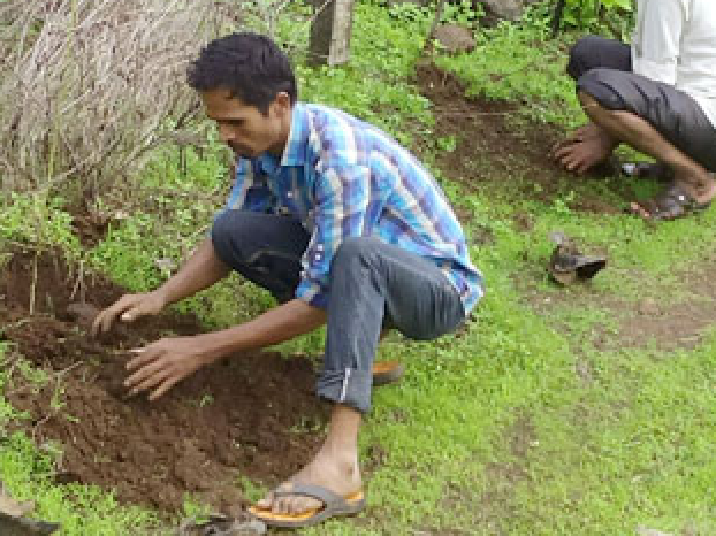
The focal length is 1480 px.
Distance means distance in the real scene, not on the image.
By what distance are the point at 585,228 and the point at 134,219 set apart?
1.57 metres

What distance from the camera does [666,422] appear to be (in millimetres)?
3978

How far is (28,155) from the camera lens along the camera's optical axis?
4207mm

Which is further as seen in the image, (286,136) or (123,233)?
(123,233)

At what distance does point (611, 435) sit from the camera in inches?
154

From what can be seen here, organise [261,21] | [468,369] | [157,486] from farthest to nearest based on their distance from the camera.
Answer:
[261,21] > [468,369] > [157,486]

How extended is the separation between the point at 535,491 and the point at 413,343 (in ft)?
2.20

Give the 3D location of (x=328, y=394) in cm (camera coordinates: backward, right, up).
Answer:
(-351, -7, -29)

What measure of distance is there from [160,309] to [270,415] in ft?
1.34

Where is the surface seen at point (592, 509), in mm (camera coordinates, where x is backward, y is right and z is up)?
(-3603, 564, -575)

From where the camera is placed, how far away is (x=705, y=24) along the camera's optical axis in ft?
16.5

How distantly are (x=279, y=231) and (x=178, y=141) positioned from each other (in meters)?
0.93

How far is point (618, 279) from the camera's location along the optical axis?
4.71m

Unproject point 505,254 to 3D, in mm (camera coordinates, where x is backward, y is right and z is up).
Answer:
(-4714, 469, 46)

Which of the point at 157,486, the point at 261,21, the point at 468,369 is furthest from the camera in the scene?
the point at 261,21

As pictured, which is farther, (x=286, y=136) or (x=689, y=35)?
(x=689, y=35)

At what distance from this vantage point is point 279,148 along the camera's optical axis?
11.6 feet

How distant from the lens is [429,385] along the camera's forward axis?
4003mm

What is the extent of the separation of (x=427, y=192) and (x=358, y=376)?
0.51 metres

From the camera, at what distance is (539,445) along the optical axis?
12.6ft

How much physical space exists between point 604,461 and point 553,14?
122 inches

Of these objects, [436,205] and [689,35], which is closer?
[436,205]

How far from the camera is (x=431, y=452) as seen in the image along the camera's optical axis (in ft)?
12.3
